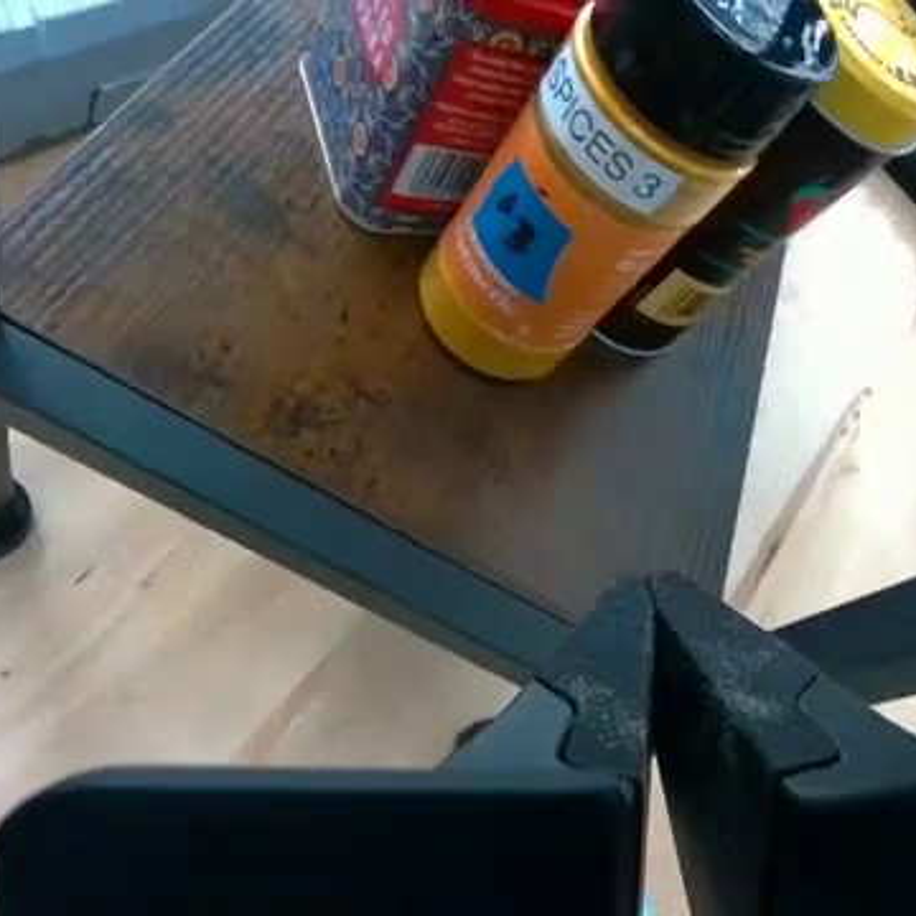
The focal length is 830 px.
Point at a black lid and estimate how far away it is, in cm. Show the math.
Pixel: (716, 64)
Edge pixels: (614, 80), (825, 80)
Size in the image = 825 − 614 = 211 px
Physical size ≈ 4.1 cm
Depth = focal length × physical size ÷ size in the image = 830 × 4.1 ÷ 211 = 16.1 cm
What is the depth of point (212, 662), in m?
0.27
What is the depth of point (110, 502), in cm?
27.3
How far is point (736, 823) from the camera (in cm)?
6.7
